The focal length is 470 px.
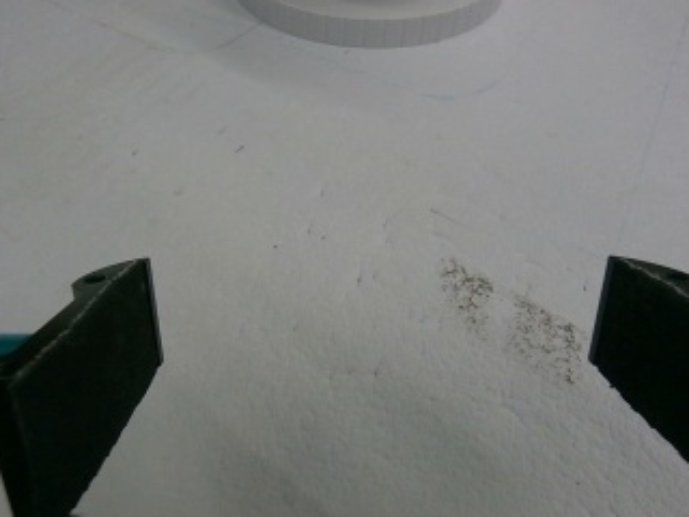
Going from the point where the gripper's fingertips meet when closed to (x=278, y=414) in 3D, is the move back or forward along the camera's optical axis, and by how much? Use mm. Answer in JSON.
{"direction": "forward", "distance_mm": 20}

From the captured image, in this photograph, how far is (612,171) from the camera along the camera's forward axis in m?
0.196

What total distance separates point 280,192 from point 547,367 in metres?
0.111

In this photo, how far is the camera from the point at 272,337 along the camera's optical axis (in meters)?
0.146

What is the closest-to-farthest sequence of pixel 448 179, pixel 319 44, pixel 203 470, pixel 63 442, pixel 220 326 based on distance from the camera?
pixel 63 442
pixel 203 470
pixel 220 326
pixel 448 179
pixel 319 44

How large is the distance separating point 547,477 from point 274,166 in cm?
14.2

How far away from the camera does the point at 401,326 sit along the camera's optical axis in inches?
5.93

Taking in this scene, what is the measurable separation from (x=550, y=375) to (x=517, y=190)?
0.252ft

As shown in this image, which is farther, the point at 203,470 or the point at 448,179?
the point at 448,179

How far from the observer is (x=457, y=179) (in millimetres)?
190

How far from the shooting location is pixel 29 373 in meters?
0.057

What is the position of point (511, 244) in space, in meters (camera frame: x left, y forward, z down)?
(-0.060, 0.172, -0.005)

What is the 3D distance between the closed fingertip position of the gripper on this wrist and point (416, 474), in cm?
5.5

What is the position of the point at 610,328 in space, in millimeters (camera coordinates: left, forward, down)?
(-49, 87, 13)

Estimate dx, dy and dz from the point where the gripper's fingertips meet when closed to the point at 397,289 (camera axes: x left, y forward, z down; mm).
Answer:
(-14, 46, 4)

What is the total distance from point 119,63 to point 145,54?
0.014 meters

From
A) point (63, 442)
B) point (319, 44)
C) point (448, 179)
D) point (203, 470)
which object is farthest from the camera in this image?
point (319, 44)

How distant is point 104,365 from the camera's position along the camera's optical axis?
7.4 centimetres

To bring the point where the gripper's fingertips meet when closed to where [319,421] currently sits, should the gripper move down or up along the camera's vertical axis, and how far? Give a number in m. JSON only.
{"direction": "down", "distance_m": 0.040}

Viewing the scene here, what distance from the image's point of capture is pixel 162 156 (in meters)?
0.192

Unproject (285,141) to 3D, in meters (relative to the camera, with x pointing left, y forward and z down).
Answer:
(0.026, 0.200, -0.050)

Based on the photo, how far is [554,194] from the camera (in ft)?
0.613

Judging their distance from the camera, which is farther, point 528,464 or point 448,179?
point 448,179

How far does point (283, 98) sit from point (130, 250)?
0.333ft

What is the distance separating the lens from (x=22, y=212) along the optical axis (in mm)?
171

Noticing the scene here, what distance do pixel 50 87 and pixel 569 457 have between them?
0.845 feet

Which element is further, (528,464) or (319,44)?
(319,44)
